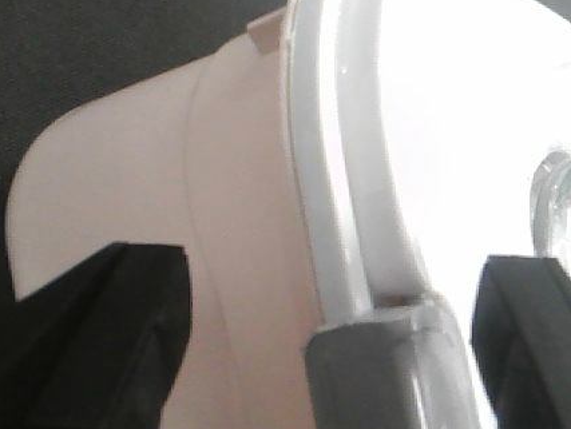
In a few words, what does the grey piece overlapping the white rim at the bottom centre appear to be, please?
A latch or clasp
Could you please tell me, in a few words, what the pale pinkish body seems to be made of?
Smooth, hard plastic
Which has more distance from the camera: pixel (273, 275) or the grey latch at (392, 400)? Format: JSON
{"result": "pixel (273, 275)"}
Give me the depth of pixel (71, 349). (in centimeters) Format: JSON
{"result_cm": 9.2}
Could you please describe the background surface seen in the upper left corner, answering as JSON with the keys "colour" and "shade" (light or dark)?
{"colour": "grey", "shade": "dark"}
